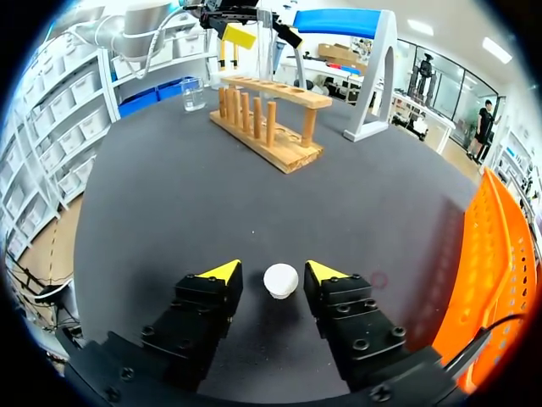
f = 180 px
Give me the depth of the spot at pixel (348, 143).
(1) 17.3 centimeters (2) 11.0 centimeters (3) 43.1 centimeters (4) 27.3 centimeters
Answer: 4
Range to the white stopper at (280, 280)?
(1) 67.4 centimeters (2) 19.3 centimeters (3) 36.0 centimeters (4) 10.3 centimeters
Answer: 4
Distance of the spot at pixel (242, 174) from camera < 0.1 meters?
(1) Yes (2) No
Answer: 2
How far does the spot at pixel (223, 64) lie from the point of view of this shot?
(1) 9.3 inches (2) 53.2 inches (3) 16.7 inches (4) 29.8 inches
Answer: 2
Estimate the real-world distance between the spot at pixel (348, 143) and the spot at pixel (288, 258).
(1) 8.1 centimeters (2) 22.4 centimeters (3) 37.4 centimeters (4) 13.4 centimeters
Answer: 2
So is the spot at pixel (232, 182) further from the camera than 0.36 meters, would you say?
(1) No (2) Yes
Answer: 1
